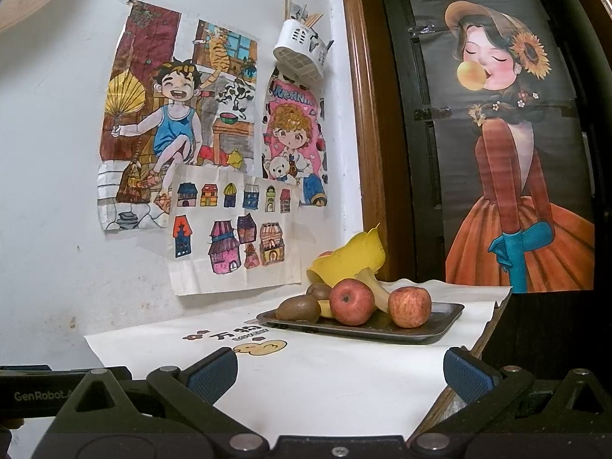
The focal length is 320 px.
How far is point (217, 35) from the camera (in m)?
0.564
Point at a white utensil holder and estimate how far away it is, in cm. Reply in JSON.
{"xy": [300, 59], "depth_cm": 73.6}
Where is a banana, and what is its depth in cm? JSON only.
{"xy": [375, 287], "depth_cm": 50.5}
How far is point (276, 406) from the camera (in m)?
0.239
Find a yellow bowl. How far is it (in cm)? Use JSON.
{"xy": [358, 256], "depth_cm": 74.8}
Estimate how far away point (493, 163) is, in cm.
98.5
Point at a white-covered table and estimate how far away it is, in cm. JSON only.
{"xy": [336, 375], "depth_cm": 29.7}
